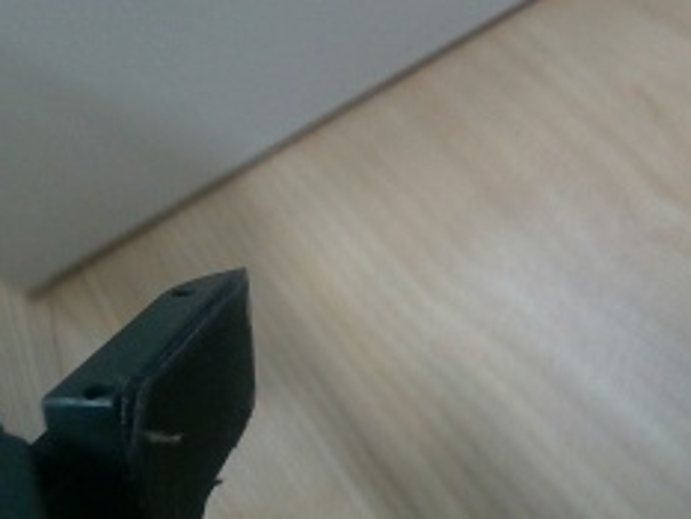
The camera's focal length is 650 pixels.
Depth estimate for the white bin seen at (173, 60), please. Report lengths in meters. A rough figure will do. 0.22 meters
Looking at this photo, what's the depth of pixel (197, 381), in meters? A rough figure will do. 0.08 meters
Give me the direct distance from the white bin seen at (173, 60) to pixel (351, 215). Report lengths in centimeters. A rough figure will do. 8 centimeters
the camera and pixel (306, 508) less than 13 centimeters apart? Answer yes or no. no
